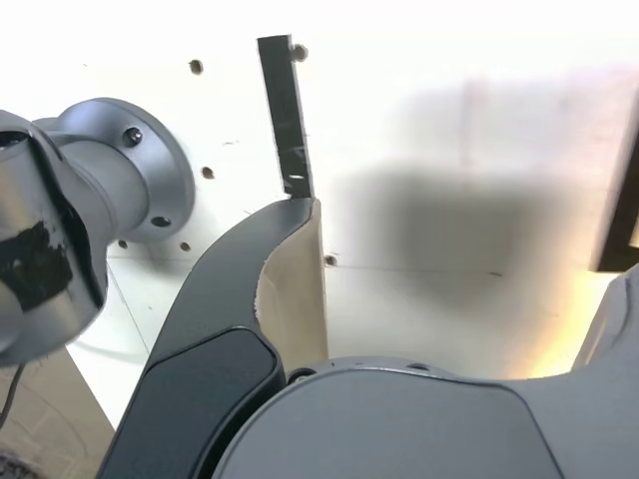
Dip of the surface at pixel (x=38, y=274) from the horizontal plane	80°
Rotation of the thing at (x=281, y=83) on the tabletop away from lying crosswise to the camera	82°
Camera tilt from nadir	34°
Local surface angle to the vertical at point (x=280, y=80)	89°
